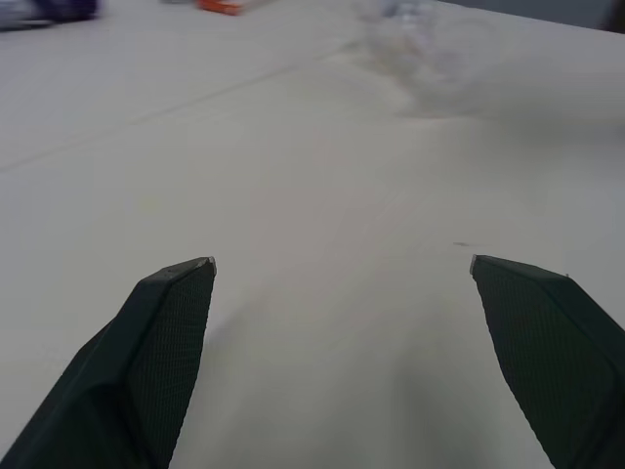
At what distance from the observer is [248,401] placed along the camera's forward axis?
0.108m

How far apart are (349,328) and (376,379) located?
0.069 feet

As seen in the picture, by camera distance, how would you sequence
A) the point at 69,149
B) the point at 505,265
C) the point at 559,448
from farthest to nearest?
the point at 69,149
the point at 505,265
the point at 559,448

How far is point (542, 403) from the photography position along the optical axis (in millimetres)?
72

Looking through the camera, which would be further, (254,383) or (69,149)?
(69,149)

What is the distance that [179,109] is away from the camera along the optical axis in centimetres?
28.1

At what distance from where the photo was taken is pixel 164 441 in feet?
0.222

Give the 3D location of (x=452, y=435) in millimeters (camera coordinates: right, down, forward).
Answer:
(40, 57, 108)

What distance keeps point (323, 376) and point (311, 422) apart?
0.016 metres

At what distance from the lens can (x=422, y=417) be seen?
116mm

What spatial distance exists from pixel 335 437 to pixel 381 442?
1.4 cm

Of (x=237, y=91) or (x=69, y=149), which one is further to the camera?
(x=237, y=91)

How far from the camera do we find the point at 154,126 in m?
0.260

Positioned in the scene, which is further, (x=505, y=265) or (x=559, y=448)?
(x=505, y=265)

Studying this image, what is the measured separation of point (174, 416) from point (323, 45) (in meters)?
0.412

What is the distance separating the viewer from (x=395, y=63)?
1.207 feet

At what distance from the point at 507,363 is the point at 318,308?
0.075 meters

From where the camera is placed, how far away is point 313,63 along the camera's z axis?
0.367m

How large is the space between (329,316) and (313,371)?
2.4cm

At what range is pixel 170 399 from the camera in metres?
0.070

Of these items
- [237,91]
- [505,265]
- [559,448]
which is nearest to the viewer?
[559,448]

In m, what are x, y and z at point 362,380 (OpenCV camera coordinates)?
(0.016, 0.048, 0.127)

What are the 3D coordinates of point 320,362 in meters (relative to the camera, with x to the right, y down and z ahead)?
(0.003, 0.043, 0.130)
